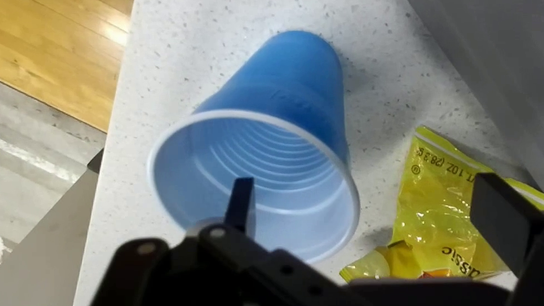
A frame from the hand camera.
A string stretched from pixel 24,154 to pixel 331,55 would measure 1.900 m.
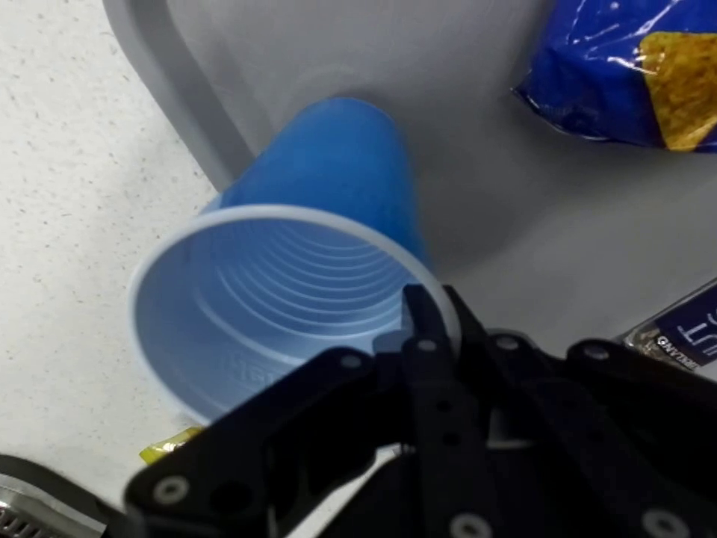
A string stretched from pixel 641,106 to pixel 447,341 would measure 0.113 m.
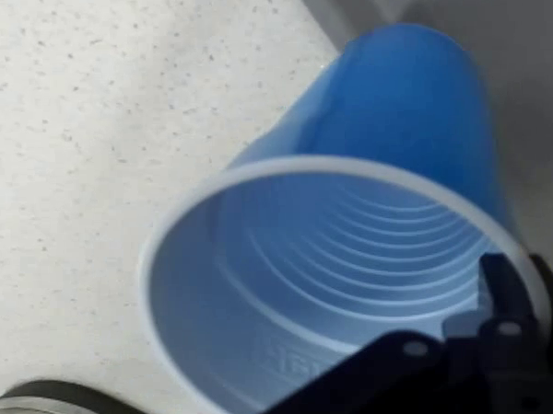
A string stretched from pixel 523,85 to pixel 327,37 would measure 0.089 m.
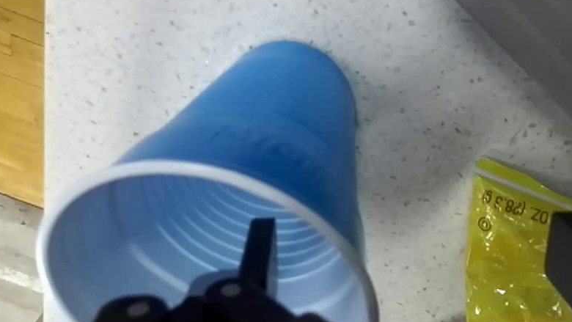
A string stretched from pixel 394,249 to pixel 163,92 would measure 0.138 m.
